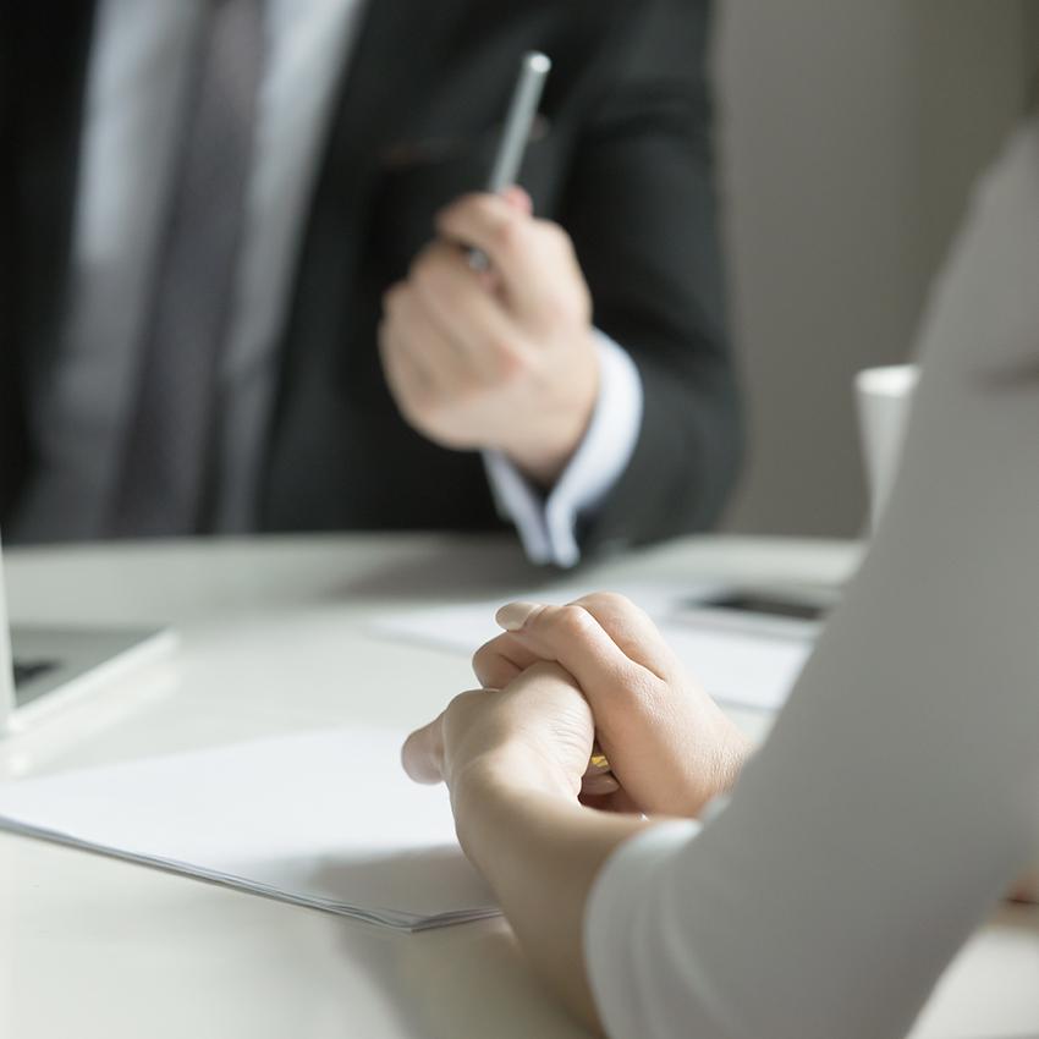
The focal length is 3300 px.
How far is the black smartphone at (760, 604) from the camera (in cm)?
137.0
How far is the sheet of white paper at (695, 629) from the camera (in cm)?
131.7
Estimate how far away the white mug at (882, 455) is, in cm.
132.5
